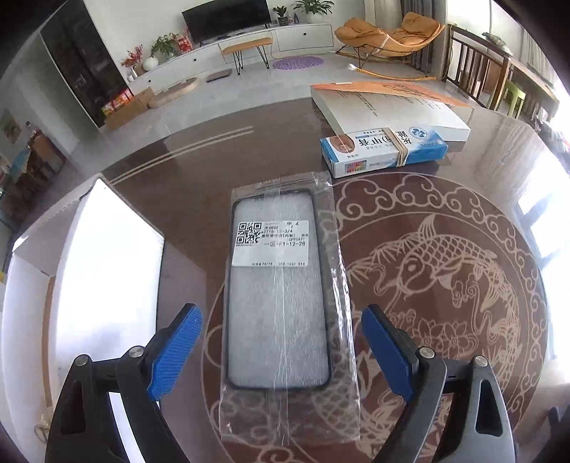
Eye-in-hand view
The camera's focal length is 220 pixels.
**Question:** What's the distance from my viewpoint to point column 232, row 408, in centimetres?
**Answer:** 12.8 cm

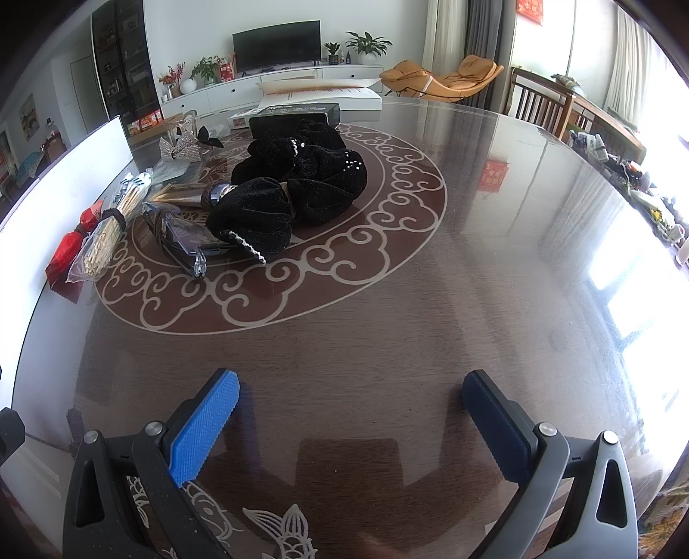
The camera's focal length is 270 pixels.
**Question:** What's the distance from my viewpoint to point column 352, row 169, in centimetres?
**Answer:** 16.6 cm

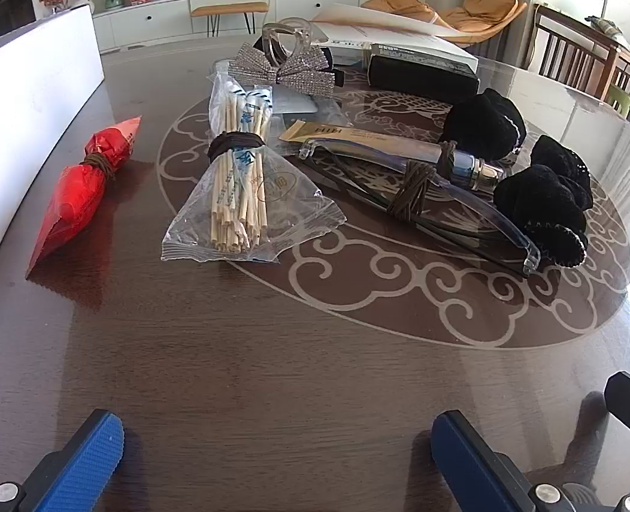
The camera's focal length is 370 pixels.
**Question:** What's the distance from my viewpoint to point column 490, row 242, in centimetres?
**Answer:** 18.0 cm

